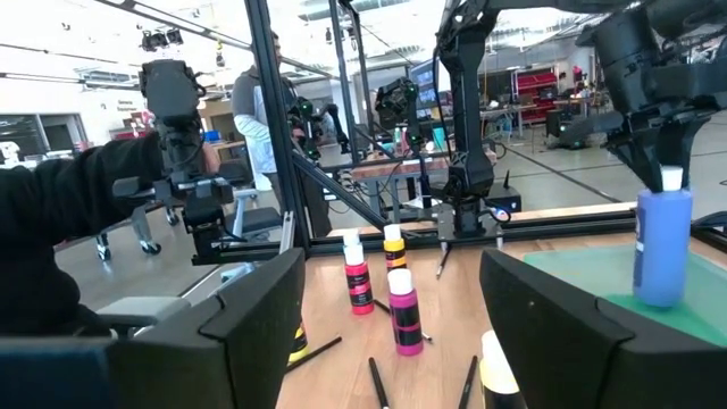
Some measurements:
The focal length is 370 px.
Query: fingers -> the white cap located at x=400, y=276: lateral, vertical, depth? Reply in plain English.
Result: The end effector reaches the white cap located at x=400, y=276 with its fingertips after moving 33 millimetres to the right, 174 millimetres down and 273 millimetres forward.
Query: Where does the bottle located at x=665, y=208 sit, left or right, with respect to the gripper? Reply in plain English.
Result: Relative to the end effector, the bottle located at x=665, y=208 falls on the right.
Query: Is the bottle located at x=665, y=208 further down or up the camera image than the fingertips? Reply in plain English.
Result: The bottle located at x=665, y=208 is further up in the camera image.
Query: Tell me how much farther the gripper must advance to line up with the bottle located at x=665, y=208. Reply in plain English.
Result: The axial distance from the jaws to the bottle located at x=665, y=208 is 281 millimetres.
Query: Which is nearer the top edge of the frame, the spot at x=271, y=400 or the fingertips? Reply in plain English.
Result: The fingertips are nearer the top of the frame than the spot at x=271, y=400.
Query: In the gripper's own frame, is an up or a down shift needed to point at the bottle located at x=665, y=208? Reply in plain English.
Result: To aim directly at the bottle located at x=665, y=208, the end effector must shift, in its own frame, down.
